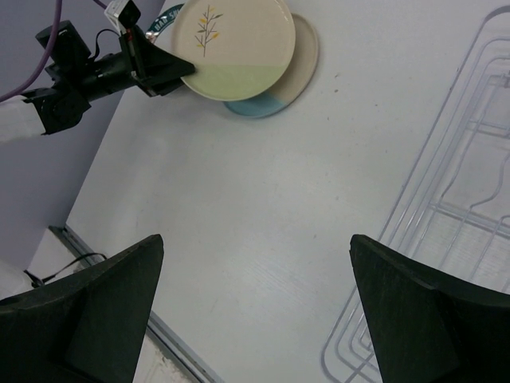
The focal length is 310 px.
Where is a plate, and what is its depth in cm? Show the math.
Position in the image: (237, 41)
Opposite edges: (171, 50), (293, 50)
Size in the image = 293 − 171 = 122 px
Real size ≈ 20.9 cm
Distance = focal length × real size / size in the image = 310 × 20.9 / 122 = 53.1 cm
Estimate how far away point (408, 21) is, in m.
0.458
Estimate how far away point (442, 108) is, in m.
0.409
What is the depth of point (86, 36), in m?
0.734
